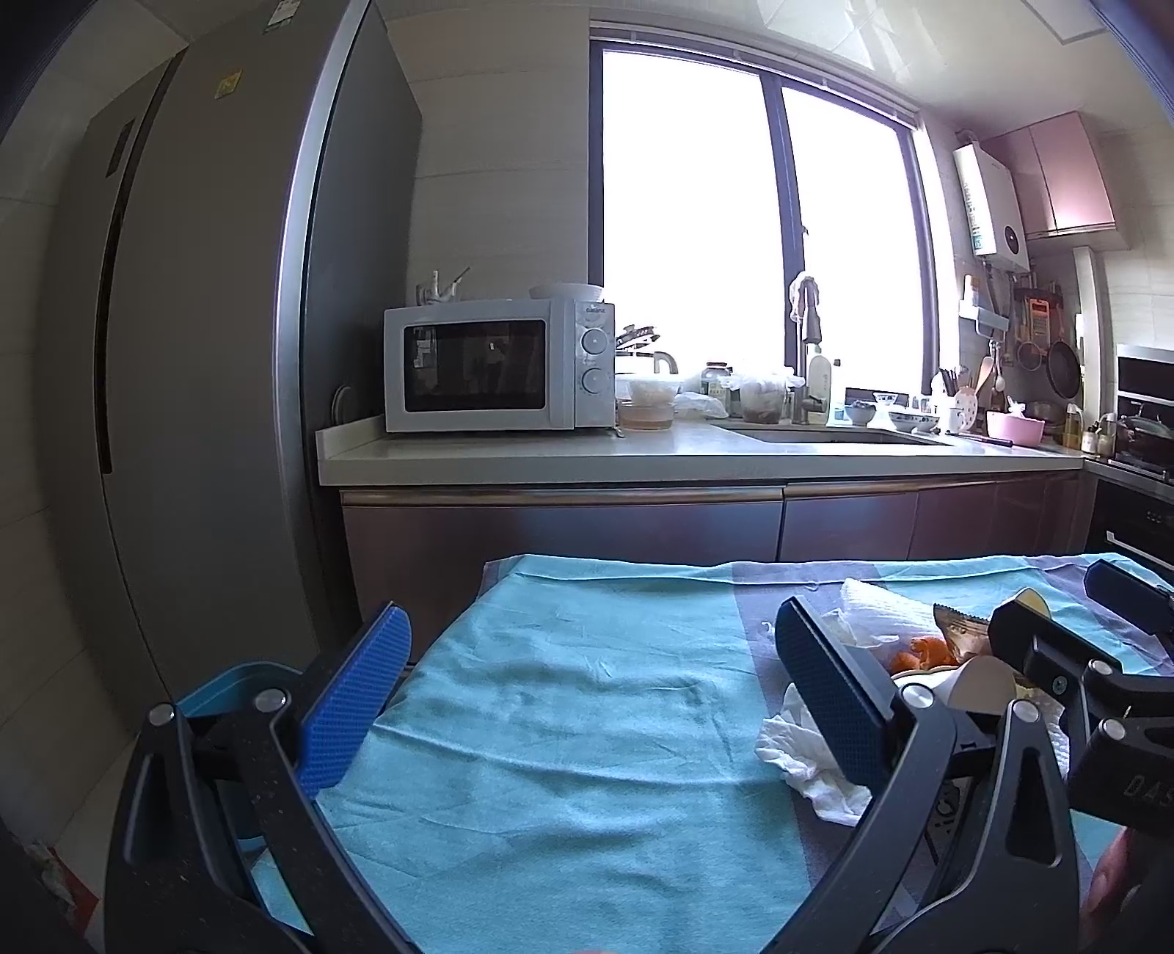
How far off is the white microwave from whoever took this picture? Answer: 824 millimeters
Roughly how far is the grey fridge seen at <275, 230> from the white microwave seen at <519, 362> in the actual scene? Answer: 508 millimeters
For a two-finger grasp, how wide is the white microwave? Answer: 249 millimeters
